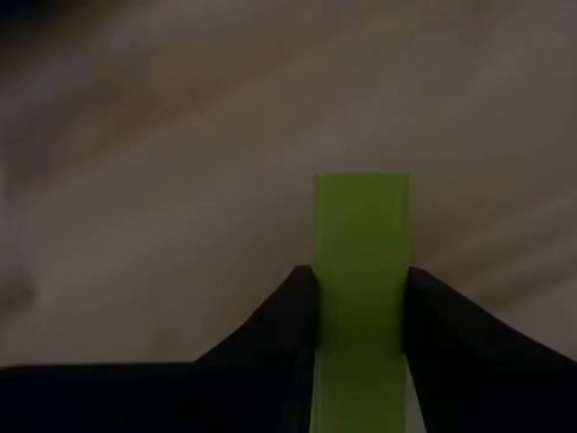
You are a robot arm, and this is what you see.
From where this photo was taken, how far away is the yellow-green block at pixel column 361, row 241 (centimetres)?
Approx. 9.6 centimetres
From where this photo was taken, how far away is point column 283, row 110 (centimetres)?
Approx. 14.3 centimetres
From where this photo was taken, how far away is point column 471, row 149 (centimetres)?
Approx. 12.7 centimetres
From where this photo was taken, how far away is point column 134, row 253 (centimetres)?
Approx. 15.0 centimetres
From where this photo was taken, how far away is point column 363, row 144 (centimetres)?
Approx. 13.5 centimetres
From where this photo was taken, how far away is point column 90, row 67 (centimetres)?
Approx. 16.1 centimetres
